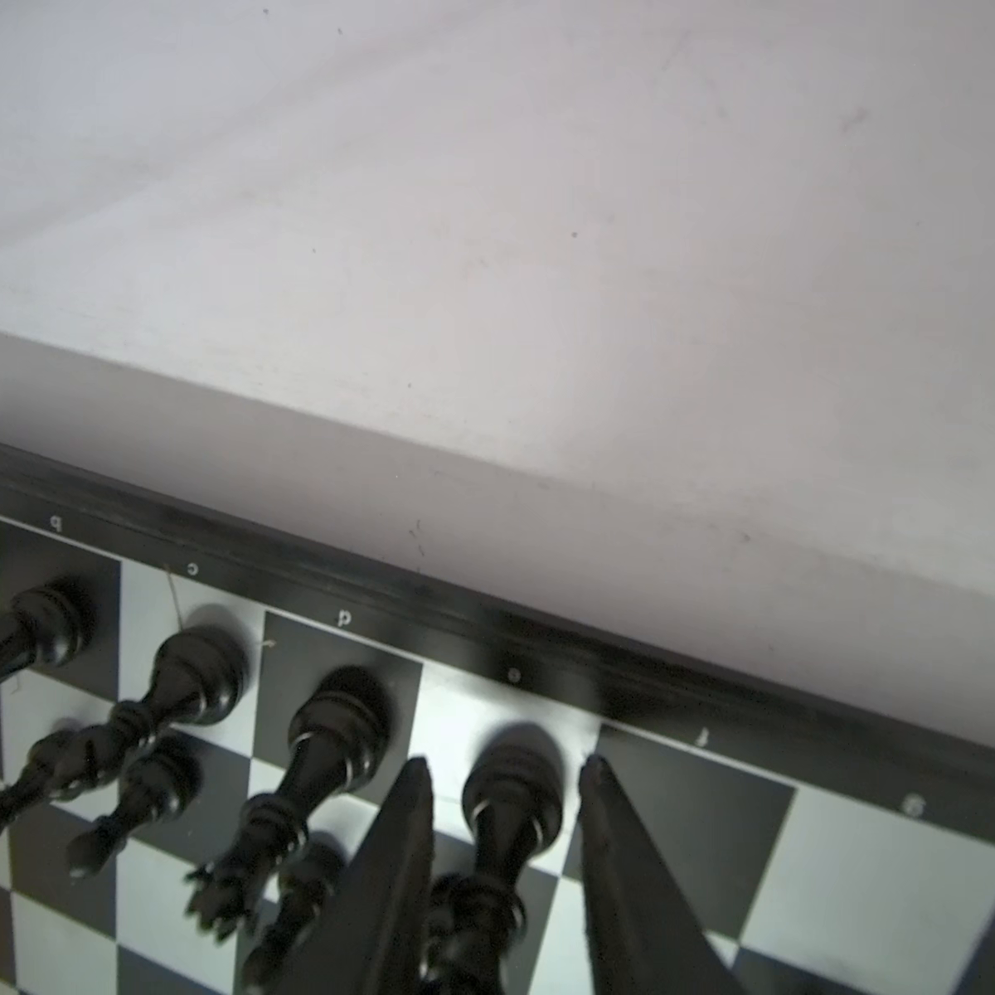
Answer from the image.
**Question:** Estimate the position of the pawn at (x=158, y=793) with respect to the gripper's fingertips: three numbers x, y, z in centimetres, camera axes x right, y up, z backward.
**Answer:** (-7.5, -1.7, -3.1)

